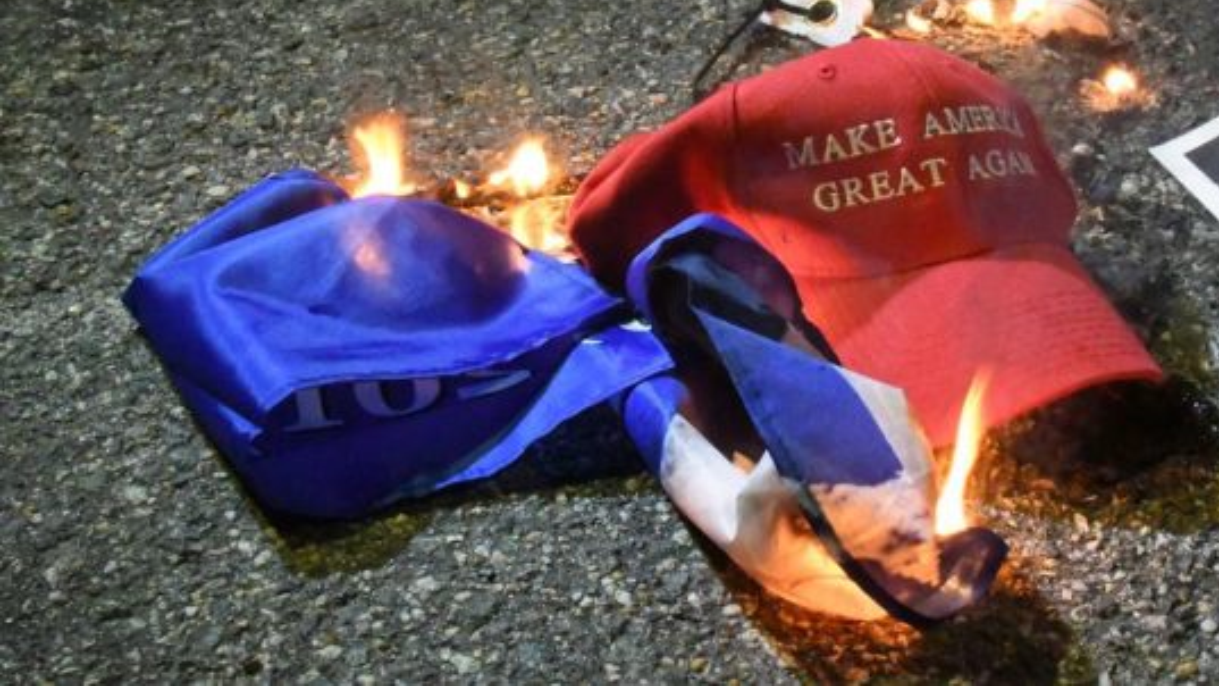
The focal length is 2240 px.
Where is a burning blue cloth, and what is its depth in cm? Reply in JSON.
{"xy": [527, 355], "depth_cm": 97.0}
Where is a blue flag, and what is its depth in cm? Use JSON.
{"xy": [375, 344], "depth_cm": 94.5}
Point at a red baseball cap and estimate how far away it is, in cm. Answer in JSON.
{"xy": [884, 221], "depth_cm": 95.9}
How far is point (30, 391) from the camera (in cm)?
101.2
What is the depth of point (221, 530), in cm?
95.2
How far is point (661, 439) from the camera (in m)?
0.938
